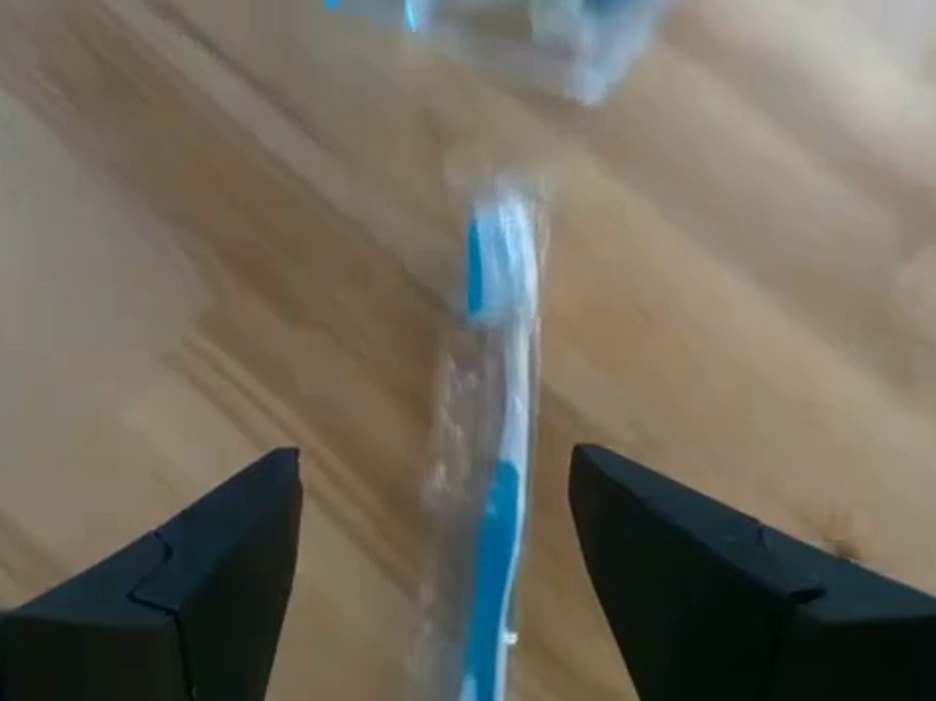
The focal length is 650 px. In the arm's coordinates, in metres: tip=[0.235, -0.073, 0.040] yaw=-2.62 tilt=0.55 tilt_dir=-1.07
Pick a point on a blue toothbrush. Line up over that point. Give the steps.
Blue toothbrush: at (492, 520)
Spot straight below the gripper: (426, 472)
Gap right in the picture ≈ 0.016 m
Gap up in the picture ≈ -0.012 m
Picture right, in the arm's axes = (cos(yaw), sin(yaw)) = (cos(-2.62), sin(-2.62)) = (-0.867, -0.498)
Picture up, in the arm's axes = (-sin(yaw), cos(yaw)) = (0.498, -0.867)
Move = gap right × picture right + gap up × picture up = 0.016 × (-0.867, -0.498) + (-0.012) × (0.498, -0.867) = (-0.020, 0.002) m
Target = tip + move = (0.235, -0.073) + (-0.020, 0.002) = (0.215, -0.071) m
Distance to move = √((-0.020)² + 0.002²) = 0.02010 m
Lined up before moving (within 0.02 m)? 0.02010 ≥ 0.02, so no
